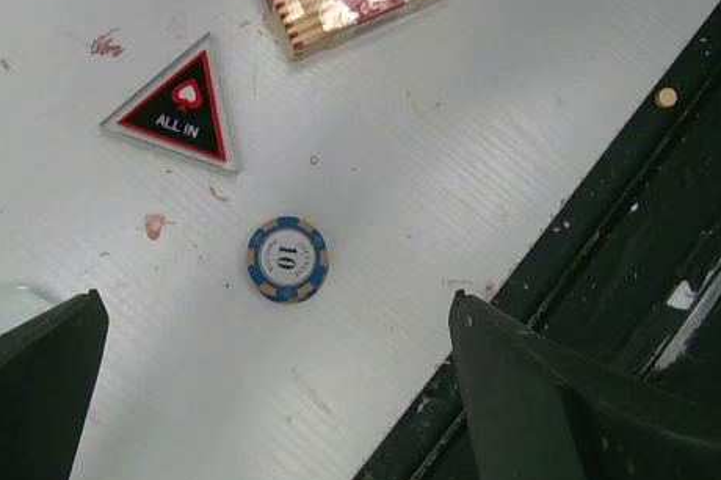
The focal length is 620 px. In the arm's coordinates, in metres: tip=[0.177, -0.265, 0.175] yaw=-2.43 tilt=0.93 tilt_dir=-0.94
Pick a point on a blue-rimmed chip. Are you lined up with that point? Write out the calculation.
Blue-rimmed chip: at (286, 256)
Where the gripper would land if lowered straight down: (257, 289)
Offset right in the picture: about 0.014 m
Offset up in the picture: about 0.016 m
Picture right, in the arm's axes = (cos(yaw), sin(yaw)) = (cos(-2.43), sin(-2.43)) = (-0.757, -0.653)
Picture up, in the arm's axes = (-sin(yaw), cos(yaw)) = (0.653, -0.757)
Move = offset right * picture right + offset up * picture up = 0.014 * (-0.757, -0.653) + 0.016 * (0.653, -0.757) = (0.000, -0.021) m
Target = tip + move = (0.177, -0.265) + (0.000, -0.021) = (0.177, -0.286) m
Length of the move = sqrt(0.000^2 + (-0.021)^2) = 0.021 m
Lined up (within 0.02 m)? 0.021 >= 0.02, so no
